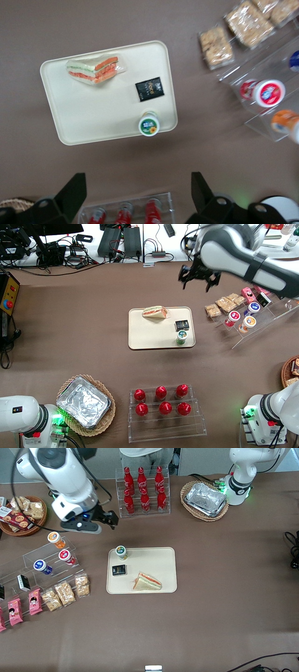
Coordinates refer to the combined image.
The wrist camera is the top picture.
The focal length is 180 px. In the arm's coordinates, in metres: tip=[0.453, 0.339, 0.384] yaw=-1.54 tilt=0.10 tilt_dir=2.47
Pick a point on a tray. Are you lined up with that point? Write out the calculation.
Tray: pixel (93, 117)
Going straight down, the gripper lands at: (156, 103)
Gap right in the picture ~ -0.199 m
Gap up in the picture ~ -0.040 m
Picture right, in the arm's axes = (cos(yaw), sin(yaw)) = (cos(-1.54), sin(-1.54)) = (0.031, -1.000)
Picture up, in the arm's axes = (-sin(yaw), cos(yaw)) = (1.000, 0.031)
Move = gap right * picture right + gap up * picture up = -0.199 * (0.031, -1.000) + (-0.040) * (1.000, 0.031) = (-0.046, 0.198) m
Goal = tip + move = (0.453, 0.339) + (-0.046, 0.198) = (0.407, 0.537) m
Length of the move = sqrt((-0.046)**2 + 0.198**2) = 0.203 m
Lined up (within 0.02 m)? 0.203 >= 0.02, so no
